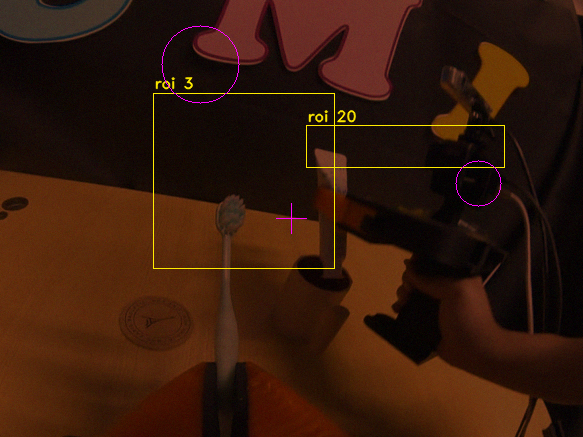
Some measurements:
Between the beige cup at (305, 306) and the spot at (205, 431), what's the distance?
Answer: The distance separating the beige cup at (305, 306) and the spot at (205, 431) is roughly 28.9 cm.
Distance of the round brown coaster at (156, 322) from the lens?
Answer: The depth of the round brown coaster at (156, 322) is 32.9 cm.
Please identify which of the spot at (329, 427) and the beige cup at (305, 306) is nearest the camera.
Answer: Between the spot at (329, 427) and the beige cup at (305, 306), the lens is nearest to the spot at (329, 427).
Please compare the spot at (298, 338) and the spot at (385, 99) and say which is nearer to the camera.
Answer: Of the spot at (298, 338) and the spot at (385, 99), the lower depth value goes to the spot at (298, 338).
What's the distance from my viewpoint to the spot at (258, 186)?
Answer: The depth at the spot at (258, 186) is 62.5 cm.
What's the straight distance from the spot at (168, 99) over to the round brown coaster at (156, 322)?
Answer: Taking depth into account, the spot at (168, 99) and the round brown coaster at (156, 322) are 39.8 cm apart.
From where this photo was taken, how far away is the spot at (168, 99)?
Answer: Relative to the camera, the spot at (168, 99) sits at a depth of 46.4 cm.
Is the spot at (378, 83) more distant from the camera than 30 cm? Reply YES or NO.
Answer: YES
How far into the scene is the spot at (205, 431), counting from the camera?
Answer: The photo places the spot at (205, 431) at a depth of 7.0 cm.
